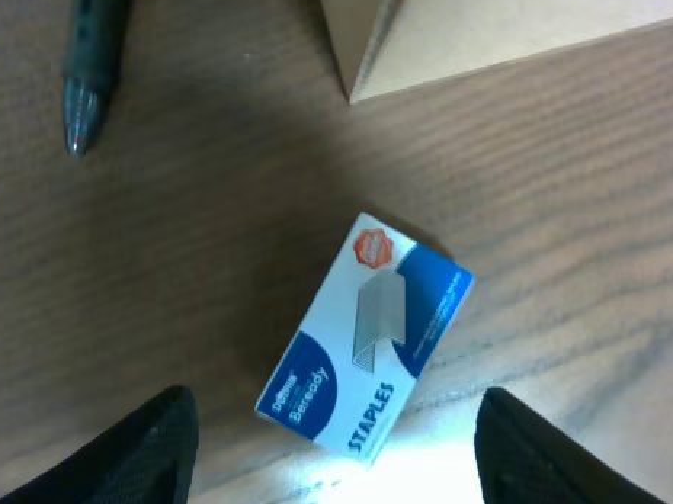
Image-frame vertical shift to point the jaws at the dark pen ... up
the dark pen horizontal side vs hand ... left
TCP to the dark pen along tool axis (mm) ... 46
